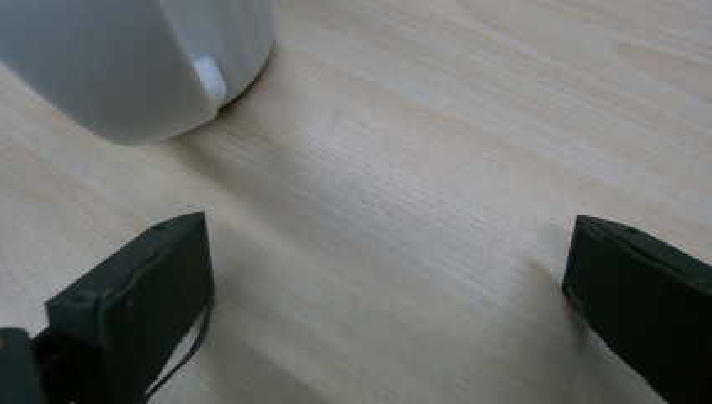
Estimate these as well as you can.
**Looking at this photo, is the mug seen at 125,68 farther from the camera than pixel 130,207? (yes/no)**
no

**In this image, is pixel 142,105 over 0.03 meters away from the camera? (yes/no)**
yes

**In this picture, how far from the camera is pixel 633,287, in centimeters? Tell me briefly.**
The depth of pixel 633,287 is 6.7 centimeters.

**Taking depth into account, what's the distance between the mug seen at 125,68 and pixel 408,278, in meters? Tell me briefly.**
Measured in 3D, the distance from the mug seen at 125,68 to pixel 408,278 is 0.077 meters.

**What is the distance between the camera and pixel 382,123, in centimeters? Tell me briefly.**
Looking through the camera, pixel 382,123 is about 12.2 centimeters away.

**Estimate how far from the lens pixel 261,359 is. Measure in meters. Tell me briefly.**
From the lens, pixel 261,359 is about 0.089 meters away.

